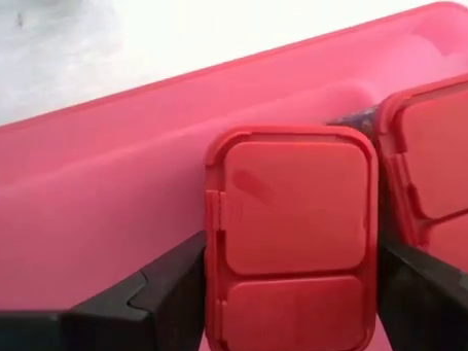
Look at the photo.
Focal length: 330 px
Input: Which direction, right or left, gets the lid @ 451,134 over to the pink tray @ 67,195?
Output: left
Input: Would carrying the lid @ 451,134 to the pink tray @ 67,195 move it farther from the camera or closer to the camera?
Output: farther
Input: relative to the lid @ 451,134, is the pink tray @ 67,195 down or up in the photo
Output: down
